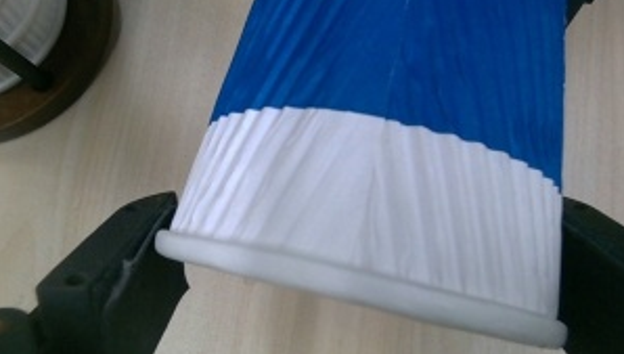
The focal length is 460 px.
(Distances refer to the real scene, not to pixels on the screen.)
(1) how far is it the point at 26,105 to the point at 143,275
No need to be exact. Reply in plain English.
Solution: Roughly 0.13m.
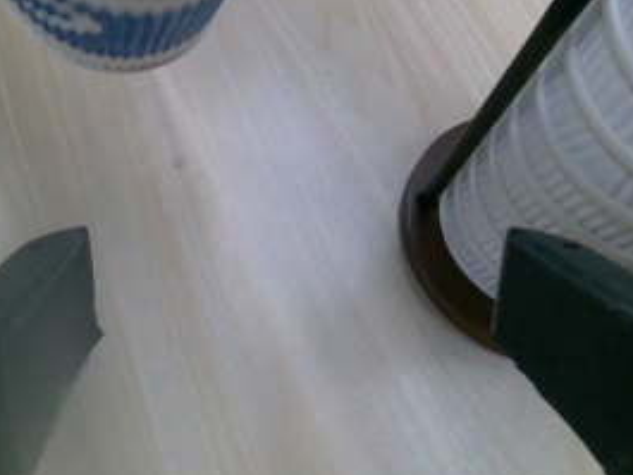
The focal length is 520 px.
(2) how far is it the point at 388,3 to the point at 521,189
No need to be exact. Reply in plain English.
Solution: Roughly 0.15m.
